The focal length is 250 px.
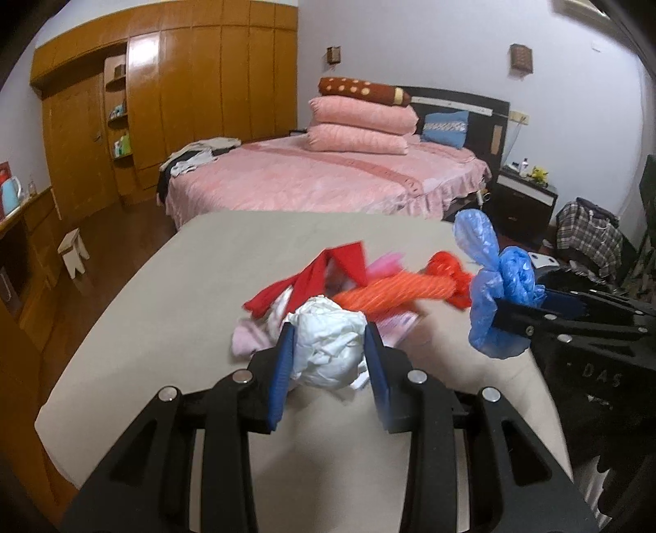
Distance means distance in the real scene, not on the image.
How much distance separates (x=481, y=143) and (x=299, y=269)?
2.08 m

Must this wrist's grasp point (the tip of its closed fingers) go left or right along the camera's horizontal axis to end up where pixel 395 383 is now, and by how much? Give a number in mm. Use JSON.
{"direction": "right", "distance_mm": 22}

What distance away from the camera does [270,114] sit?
293.5 centimetres

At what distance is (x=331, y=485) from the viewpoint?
13.4 cm

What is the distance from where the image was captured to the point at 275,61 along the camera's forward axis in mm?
2505

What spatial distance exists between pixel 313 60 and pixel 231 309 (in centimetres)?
364.2

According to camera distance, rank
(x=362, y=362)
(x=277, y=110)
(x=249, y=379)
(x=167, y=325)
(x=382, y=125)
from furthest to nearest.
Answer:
(x=277, y=110)
(x=382, y=125)
(x=167, y=325)
(x=362, y=362)
(x=249, y=379)

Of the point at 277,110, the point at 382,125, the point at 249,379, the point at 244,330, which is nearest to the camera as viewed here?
the point at 249,379

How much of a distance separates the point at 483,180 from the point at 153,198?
3356 millimetres

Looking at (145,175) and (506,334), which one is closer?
(506,334)

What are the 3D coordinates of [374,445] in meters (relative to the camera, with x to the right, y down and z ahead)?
(0.035, 0.139, 0.161)

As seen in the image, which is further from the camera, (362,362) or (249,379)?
(362,362)

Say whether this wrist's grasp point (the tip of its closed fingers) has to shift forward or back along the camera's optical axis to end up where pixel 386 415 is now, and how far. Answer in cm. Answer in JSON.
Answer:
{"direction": "back", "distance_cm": 6.3}

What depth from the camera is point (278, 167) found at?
1048 mm

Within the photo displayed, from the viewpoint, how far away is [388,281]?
23.2cm

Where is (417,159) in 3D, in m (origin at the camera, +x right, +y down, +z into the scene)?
(0.518, -0.653, 1.334)

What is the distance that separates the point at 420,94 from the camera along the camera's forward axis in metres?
1.83

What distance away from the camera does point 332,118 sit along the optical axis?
124.7cm

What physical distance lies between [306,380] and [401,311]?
6.04 inches

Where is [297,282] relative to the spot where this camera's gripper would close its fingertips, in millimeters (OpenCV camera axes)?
(-30, -23, 99)

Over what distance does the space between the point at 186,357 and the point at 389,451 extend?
0.21m

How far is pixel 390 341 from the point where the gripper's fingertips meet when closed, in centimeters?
10.3

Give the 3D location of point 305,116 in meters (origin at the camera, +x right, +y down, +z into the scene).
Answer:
(-0.354, -2.167, 3.091)

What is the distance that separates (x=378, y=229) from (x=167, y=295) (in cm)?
36.9

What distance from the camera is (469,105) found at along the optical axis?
1.55m

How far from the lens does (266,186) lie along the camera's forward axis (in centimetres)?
80.2
